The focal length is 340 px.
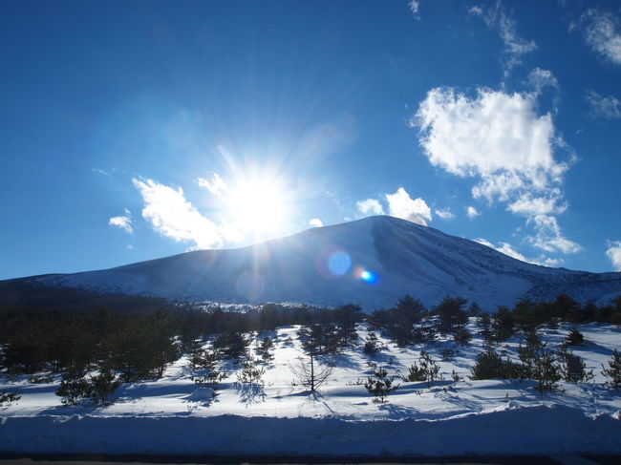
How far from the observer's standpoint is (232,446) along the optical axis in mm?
4453

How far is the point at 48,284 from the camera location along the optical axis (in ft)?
255

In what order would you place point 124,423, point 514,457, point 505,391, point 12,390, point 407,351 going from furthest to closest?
point 407,351 > point 12,390 > point 505,391 > point 124,423 > point 514,457

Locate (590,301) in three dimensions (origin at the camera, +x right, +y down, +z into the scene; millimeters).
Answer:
(21670, 5316, 26234)

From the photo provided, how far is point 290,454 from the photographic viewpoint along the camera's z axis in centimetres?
432

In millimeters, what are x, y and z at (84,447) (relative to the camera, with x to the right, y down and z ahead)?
(-3032, 2884, 4555)

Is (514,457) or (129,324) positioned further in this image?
(129,324)

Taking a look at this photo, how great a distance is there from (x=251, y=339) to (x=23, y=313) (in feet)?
75.8

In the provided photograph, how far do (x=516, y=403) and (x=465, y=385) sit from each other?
1.70 metres

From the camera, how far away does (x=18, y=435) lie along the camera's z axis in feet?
15.7

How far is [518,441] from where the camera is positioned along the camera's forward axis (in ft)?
14.0

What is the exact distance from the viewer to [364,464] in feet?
13.0

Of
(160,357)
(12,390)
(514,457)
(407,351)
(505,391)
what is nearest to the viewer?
(514,457)

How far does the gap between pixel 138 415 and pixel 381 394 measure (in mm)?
4271

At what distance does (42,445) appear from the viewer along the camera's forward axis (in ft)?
15.1

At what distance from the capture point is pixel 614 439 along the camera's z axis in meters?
4.25

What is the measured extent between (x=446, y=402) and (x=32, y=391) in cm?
1113

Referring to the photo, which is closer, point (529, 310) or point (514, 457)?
point (514, 457)

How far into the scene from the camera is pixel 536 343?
7750mm

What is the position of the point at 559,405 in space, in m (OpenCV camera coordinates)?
(3.39, 2.36, 4.62)

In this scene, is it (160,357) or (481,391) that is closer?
(481,391)

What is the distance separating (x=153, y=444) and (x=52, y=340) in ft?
48.3

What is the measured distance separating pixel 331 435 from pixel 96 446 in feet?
10.3
